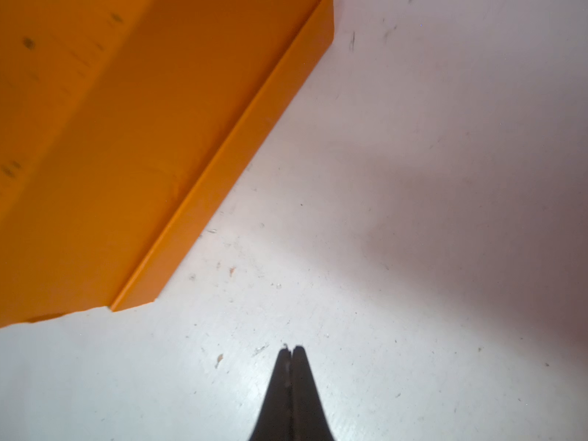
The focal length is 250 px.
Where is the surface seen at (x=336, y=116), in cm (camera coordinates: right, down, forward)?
(3.4, -7.7, 19.7)

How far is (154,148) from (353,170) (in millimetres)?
131

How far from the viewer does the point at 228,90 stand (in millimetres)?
143

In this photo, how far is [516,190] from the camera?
0.540 feet

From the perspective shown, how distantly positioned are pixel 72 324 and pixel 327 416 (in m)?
0.226

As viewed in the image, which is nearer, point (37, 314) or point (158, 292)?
point (37, 314)

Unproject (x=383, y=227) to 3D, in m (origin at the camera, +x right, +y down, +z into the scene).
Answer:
(0.065, 0.005, 0.178)

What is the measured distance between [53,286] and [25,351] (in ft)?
0.578

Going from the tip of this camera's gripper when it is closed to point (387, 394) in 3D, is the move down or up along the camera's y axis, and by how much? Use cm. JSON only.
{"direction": "down", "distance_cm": 5.7}

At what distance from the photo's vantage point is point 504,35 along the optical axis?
181 mm

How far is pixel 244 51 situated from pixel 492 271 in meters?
0.198

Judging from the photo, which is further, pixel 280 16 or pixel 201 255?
pixel 201 255

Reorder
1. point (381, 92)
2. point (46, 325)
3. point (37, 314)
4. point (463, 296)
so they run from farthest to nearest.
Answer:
point (46, 325), point (381, 92), point (463, 296), point (37, 314)

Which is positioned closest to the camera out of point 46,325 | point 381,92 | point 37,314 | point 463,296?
point 37,314

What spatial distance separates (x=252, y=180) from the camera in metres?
0.202

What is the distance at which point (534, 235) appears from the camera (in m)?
0.159

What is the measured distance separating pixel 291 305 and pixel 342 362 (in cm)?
5.0

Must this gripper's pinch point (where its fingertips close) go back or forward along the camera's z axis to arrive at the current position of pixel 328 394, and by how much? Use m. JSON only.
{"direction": "forward", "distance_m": 0.075}

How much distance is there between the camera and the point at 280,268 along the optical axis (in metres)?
0.188

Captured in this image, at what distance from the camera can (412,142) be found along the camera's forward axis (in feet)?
0.599

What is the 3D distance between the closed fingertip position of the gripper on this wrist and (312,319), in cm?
8.6

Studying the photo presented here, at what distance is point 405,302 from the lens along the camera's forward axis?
6.62 inches

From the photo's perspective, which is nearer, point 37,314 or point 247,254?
point 37,314

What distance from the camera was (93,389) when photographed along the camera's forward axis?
0.671 ft

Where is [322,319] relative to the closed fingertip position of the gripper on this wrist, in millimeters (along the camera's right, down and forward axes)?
(19, 15, 82)

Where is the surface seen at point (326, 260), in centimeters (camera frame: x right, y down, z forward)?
(2.4, 2.7, 18.2)

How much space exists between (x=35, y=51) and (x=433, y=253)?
0.230 metres
